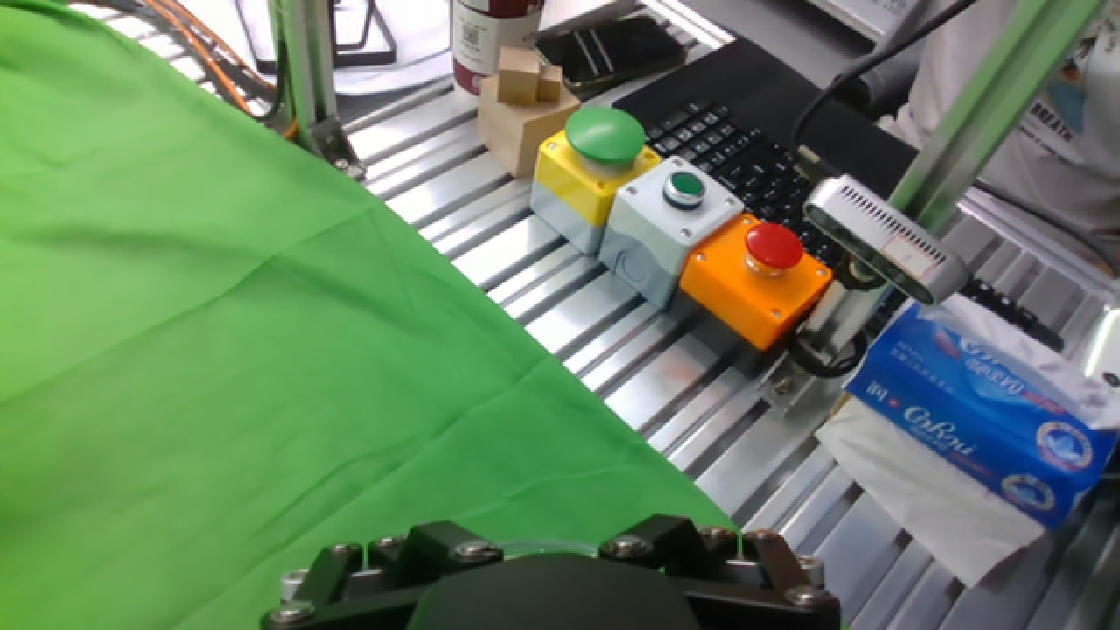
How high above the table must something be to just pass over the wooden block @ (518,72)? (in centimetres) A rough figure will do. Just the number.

9

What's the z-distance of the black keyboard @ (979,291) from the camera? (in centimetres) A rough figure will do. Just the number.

63

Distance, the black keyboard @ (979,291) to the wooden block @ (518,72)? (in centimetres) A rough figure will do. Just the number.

40

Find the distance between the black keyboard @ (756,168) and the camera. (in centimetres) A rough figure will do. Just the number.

69

